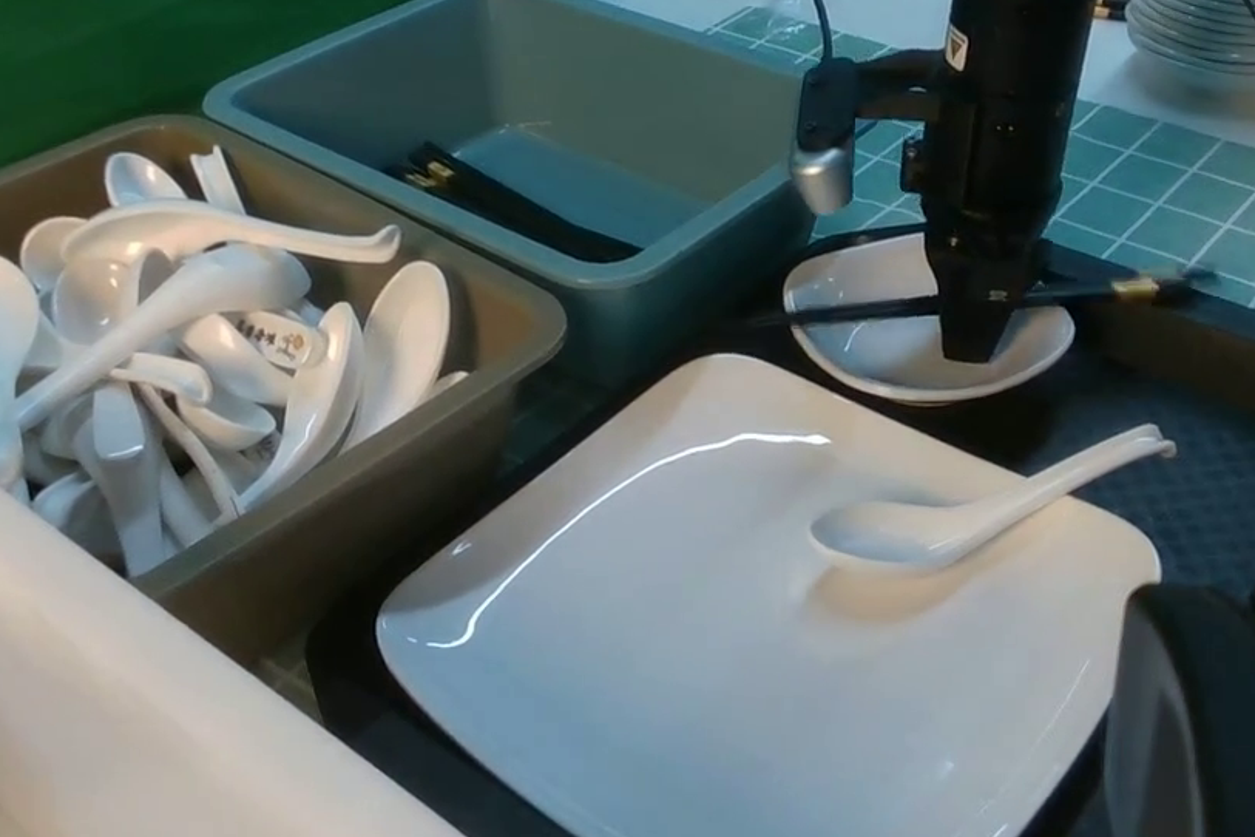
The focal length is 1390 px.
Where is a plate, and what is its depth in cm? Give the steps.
Position in the image: (788, 714)
Opposite edges: (482, 522), (1059, 775)
Size in pixels = √((1059 - 482)² + (775 - 522)²) = 630 px
Actual size ≈ 24.1 cm
Distance = focal length · actual size / size in pixels = 1390 · 24.1 / 630 = 53.2 cm
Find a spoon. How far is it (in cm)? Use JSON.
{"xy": [877, 533], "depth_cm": 56.4}
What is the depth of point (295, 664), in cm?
53.2
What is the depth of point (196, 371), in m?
0.558
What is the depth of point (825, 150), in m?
0.586
